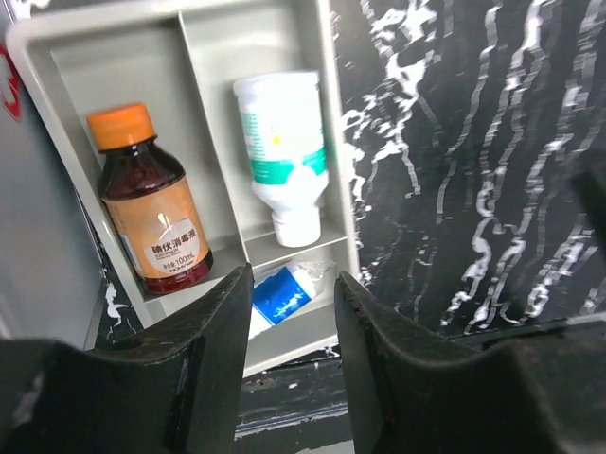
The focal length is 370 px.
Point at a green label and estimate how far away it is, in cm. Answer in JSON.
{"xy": [282, 152], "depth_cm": 19.5}
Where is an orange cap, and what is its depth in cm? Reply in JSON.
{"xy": [121, 128], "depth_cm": 17.4}
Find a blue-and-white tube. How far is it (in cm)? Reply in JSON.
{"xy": [282, 294], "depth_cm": 25.1}
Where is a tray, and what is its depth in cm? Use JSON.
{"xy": [213, 43], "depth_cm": 20.2}
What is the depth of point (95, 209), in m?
0.186
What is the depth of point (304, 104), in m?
0.190
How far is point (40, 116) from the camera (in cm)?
17.6
